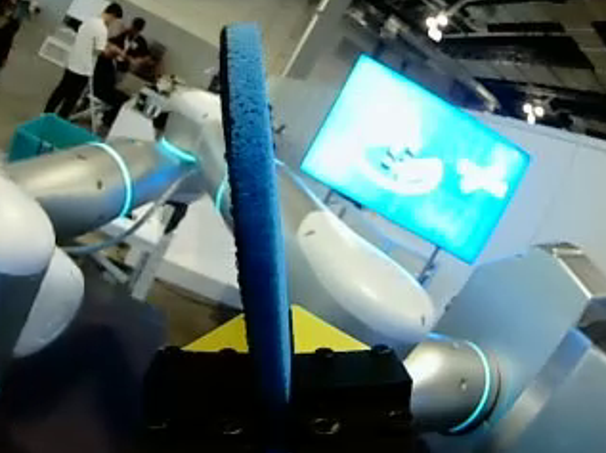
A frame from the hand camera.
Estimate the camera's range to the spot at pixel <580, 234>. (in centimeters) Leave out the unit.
239.7
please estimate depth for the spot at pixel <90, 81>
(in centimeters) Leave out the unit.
364.6
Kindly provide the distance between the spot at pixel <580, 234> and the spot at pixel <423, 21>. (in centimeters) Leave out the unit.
613.9
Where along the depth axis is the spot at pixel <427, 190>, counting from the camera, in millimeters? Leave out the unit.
1914
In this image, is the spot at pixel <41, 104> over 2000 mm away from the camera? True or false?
True
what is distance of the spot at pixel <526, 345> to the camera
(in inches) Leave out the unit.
16.3
